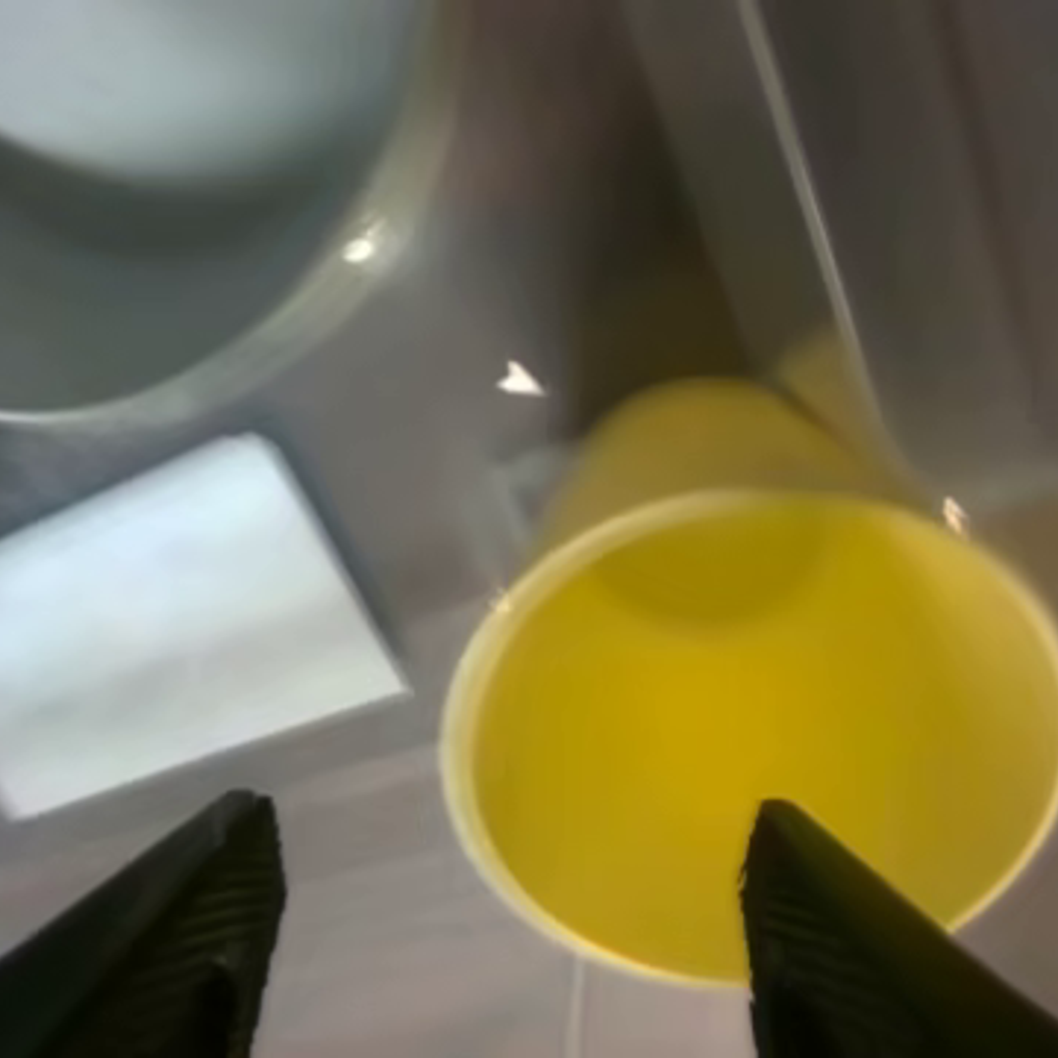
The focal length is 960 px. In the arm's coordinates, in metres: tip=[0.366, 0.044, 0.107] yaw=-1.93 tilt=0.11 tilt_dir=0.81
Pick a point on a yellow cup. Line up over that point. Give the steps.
Yellow cup: at (753, 645)
Spot straight below the gripper: (559, 477)
Gap right in the picture ≈ 0.041 m
Gap up in the picture ≈ -0.026 m
Picture right, in the arm's axes = (cos(yaw), sin(yaw)) = (cos(-1.93), sin(-1.93)) = (-0.352, -0.936)
Picture up, in the arm's axes = (-sin(yaw), cos(yaw)) = (0.936, -0.352)
Move = gap right × picture right + gap up × picture up = 0.041 × (-0.352, -0.936) + (-0.026) × (0.936, -0.352) = (-0.039, -0.029) m
Goal = tip + move = (0.366, 0.044) + (-0.039, -0.029) = (0.327, 0.015) m
Length of the move = √((-0.039)² + (-0.029)²) = 0.049 m
Lined up before the move (within 0.02 m)? 0.049 ≥ 0.02, so no
